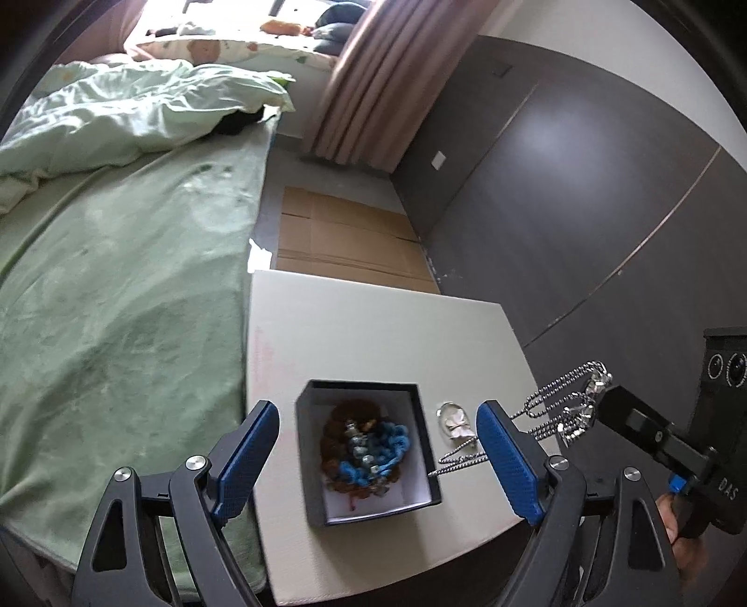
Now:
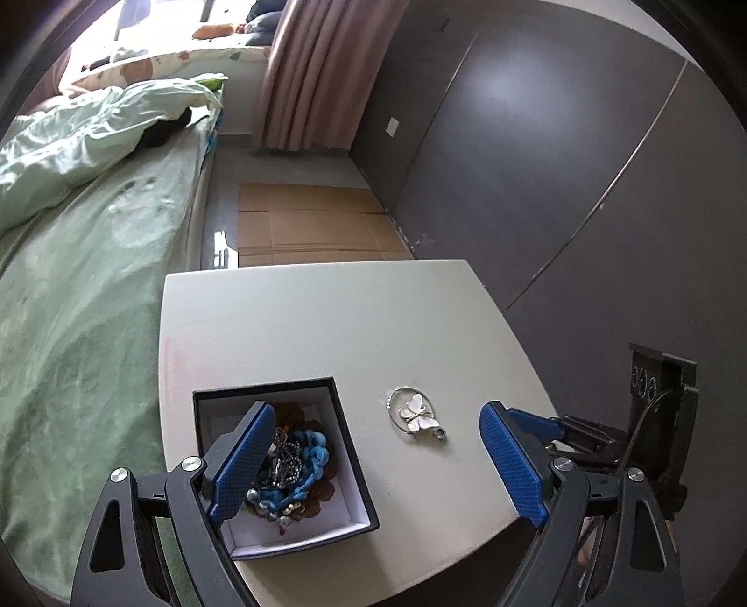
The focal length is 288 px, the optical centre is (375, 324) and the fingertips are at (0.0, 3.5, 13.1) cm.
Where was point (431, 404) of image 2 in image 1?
[468, 418]
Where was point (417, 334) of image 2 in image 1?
[461, 361]
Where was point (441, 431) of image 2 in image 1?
[476, 440]
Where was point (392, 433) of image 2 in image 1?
[439, 436]
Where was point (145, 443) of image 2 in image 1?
[227, 420]
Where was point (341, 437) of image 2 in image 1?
[416, 432]
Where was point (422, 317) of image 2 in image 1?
[465, 348]
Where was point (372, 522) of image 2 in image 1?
[433, 500]
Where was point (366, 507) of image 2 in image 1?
[431, 488]
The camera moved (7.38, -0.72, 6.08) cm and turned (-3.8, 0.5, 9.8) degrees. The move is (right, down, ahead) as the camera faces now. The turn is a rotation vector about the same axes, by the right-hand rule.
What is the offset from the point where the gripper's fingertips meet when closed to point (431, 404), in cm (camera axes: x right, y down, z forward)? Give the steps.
In image 1: (468, 418)
Lens distortion: too large to triangulate
Depth by eye ≈ 28.7 cm
Right of the camera ≈ 5.8 cm
Down from the camera ≈ 8.3 cm
Offset = (right, down, depth) - fingertips = (5.8, 8.3, 28.7) - (0.0, 3.5, 13.1) = (5.8, 4.8, 15.6) cm
Is that point where the fingertips would close? no
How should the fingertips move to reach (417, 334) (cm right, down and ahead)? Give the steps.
In image 1: (461, 361)
Lens distortion: too large to triangulate
Depth by eye ≈ 33.4 cm
Right of the camera = (x - centre x) × depth / focal length = (417 - 375) × 33.4 / 288 = 4.9 cm
Down from the camera = (y - centre y) × depth / focal length = (334 - 324) × 33.4 / 288 = 1.2 cm
Offset = (right, down, depth) - fingertips = (4.9, 1.2, 33.4) - (0.0, 3.5, 13.1) = (4.9, -2.3, 20.3) cm
Is that point where the fingertips would close? no
